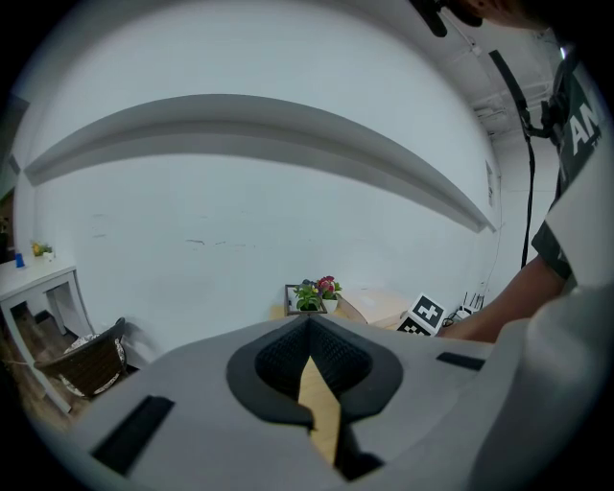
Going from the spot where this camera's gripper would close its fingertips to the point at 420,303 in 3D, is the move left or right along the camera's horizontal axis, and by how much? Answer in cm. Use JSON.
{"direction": "right", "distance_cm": 19.7}

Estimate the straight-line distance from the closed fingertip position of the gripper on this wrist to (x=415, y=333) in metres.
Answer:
0.22

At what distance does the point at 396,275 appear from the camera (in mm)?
775

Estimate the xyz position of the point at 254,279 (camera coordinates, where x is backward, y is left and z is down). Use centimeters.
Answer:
(-56.1, 21.5, 14.0)

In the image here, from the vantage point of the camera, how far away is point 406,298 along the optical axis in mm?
598

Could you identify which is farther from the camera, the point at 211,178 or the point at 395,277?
the point at 395,277

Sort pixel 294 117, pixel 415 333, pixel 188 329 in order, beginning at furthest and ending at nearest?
pixel 188 329 → pixel 294 117 → pixel 415 333

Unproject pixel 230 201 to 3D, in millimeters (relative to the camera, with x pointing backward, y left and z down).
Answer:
(-492, 287, -162)

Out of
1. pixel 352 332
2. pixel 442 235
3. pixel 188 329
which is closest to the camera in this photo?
pixel 352 332

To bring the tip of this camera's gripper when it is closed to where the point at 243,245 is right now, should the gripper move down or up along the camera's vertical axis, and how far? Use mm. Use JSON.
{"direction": "up", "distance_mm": 50}

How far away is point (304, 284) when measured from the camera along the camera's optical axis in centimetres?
48.5

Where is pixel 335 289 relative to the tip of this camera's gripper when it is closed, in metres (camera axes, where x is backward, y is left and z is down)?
(-0.445, -0.101, 0.121)

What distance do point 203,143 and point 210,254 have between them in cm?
43.9

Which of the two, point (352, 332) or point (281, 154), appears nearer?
point (352, 332)

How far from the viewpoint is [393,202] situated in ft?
2.25

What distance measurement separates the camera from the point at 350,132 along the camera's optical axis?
466 millimetres

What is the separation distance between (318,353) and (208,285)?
0.59 m

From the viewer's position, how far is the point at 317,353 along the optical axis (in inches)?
3.66

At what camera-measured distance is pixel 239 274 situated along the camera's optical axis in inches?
21.28

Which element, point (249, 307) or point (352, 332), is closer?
point (352, 332)

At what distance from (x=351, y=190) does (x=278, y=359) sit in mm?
658

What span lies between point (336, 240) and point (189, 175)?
0.65 m

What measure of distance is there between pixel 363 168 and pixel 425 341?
0.71 meters

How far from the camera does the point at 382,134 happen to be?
0.43 meters

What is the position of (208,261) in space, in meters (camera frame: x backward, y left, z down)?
(-0.500, 0.385, 0.063)

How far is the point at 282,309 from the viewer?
0.56 m

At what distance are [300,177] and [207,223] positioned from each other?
401 mm
